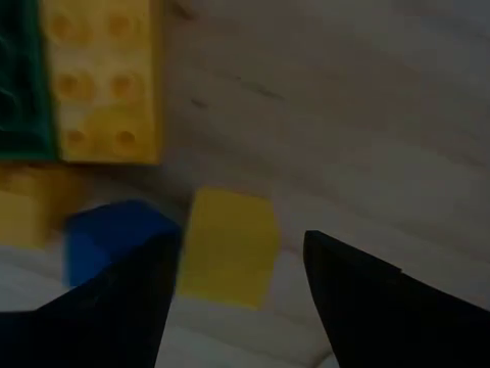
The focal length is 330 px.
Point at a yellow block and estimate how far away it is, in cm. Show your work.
Location: (232, 233)
Endpoints: (184, 238), (275, 257)
Span in pixels = sqrt((275 - 184)^2 + (257 - 238)^2) = 93 px
Physical span: about 2.8 cm
Distance from the camera = focal length * physical span / span in pixels = 330 * 2.8 / 93 = 9.9 cm
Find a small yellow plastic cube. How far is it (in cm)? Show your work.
Location: (9, 200)
Endpoints: (13, 244), (15, 164)
Span in pixels = sqrt((15 - 13)^2 + (244 - 164)^2) = 80 px
Physical span: about 2.5 cm
Distance from the camera = focal length * physical span / span in pixels = 330 * 2.5 / 80 = 10.3 cm
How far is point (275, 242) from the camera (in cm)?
10.1
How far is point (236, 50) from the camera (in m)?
0.11
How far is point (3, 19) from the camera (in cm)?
9.0
